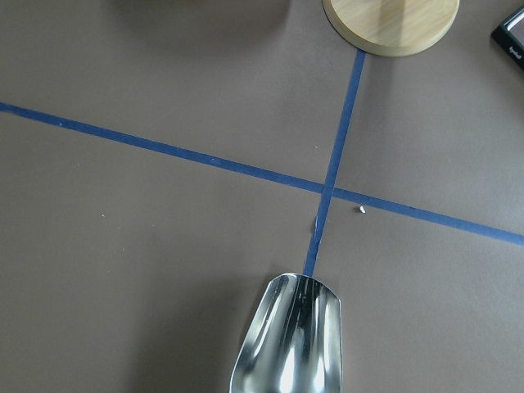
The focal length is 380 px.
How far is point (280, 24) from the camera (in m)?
0.414
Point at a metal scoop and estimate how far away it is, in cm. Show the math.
Position in the image: (290, 354)
Edges: (247, 333), (340, 333)
Apparent span = 340 - 247 = 93 px
True span: about 8.7 cm
Distance from the camera = focal length * true span / apparent span = 380 * 8.7 / 93 = 35.5 cm
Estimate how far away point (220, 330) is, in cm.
36.9
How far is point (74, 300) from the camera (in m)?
0.371
